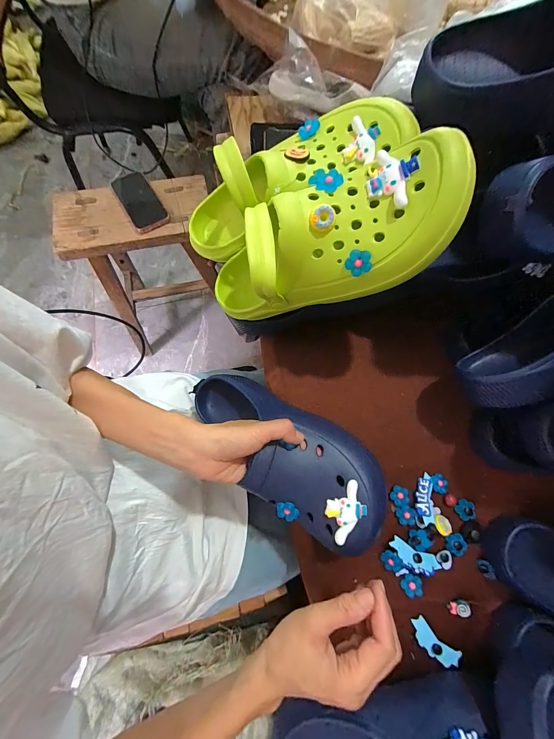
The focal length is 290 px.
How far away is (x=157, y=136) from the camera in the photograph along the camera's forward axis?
1.417 m

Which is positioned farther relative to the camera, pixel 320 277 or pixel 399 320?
pixel 399 320

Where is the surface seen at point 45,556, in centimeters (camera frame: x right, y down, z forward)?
(-18.9, 15.2, 23.8)

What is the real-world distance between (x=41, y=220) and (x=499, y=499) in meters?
1.825

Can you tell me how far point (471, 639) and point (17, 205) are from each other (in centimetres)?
202.8

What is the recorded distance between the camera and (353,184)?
270 mm

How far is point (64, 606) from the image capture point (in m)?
0.260

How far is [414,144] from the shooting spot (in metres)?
0.248

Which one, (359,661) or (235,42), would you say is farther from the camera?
(235,42)

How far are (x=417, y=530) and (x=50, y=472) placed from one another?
1.348 feet

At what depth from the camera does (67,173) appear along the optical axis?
148.7 cm

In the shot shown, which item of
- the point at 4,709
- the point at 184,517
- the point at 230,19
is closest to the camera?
the point at 4,709

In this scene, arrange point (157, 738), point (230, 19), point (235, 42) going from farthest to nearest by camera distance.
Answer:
point (235, 42) → point (230, 19) → point (157, 738)

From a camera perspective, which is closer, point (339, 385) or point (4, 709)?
point (4, 709)

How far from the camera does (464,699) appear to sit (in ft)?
1.024

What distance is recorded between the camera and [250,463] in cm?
31.1

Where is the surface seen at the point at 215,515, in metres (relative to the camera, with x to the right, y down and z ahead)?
(-0.095, 0.227, 0.455)

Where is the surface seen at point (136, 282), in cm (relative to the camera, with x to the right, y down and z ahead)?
(-52.8, -32.4, 109.4)

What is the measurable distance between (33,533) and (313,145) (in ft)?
1.476

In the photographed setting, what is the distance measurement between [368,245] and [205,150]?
5.259 ft

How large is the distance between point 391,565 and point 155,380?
1.414 ft

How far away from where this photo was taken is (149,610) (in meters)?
0.390

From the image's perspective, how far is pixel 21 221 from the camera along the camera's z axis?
1.307 m
